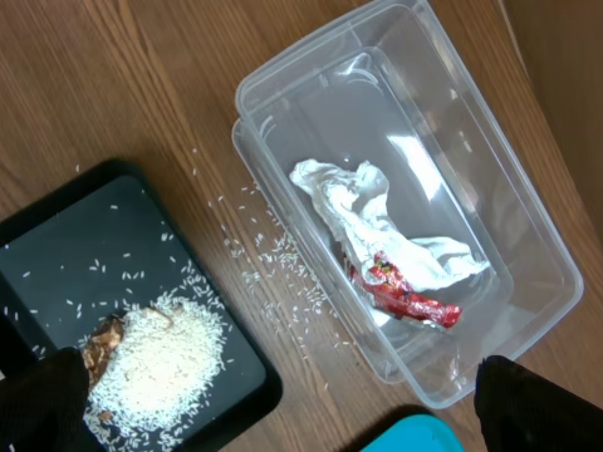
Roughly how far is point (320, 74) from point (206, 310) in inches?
10.51

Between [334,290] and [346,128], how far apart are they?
0.561 ft

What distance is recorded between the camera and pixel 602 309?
51.2 cm

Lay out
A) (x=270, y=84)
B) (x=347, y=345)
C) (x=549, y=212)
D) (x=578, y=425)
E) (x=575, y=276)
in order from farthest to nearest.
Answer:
(x=549, y=212), (x=347, y=345), (x=575, y=276), (x=270, y=84), (x=578, y=425)

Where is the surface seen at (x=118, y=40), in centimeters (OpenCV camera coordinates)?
(-17.6, -17.8, 38.3)

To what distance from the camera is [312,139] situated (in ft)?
1.39

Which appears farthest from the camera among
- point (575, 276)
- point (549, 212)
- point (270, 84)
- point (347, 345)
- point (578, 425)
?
point (549, 212)

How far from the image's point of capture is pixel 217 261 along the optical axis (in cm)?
40.3

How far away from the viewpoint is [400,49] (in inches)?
15.65

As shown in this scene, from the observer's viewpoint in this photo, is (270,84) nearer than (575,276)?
Yes

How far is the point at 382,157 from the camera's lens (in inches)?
17.42

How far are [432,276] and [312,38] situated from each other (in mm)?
250

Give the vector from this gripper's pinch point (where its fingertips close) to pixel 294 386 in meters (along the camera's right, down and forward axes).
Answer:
(-0.003, 0.131, 0.325)

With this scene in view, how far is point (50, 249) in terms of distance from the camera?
365mm

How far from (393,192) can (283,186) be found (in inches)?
6.34

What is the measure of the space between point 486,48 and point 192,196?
37.6 centimetres

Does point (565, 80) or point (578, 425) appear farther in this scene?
point (565, 80)

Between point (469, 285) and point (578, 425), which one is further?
point (469, 285)

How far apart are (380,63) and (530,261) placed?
25.7 cm

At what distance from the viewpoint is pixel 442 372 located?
0.38 m

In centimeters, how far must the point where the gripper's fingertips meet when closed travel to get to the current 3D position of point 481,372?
4.7

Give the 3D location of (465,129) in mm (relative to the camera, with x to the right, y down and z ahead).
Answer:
(153, -90, 387)

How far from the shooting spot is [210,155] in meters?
0.40

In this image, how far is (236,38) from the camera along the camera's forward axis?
41.0 cm

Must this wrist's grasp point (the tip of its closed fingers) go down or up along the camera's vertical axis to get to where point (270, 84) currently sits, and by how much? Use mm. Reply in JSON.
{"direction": "up", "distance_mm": 149}

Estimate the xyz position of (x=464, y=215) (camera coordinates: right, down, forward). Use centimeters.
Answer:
(18.2, -1.2, 46.4)

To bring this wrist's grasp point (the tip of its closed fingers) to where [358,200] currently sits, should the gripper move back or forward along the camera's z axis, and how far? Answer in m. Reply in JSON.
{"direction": "forward", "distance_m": 0.281}
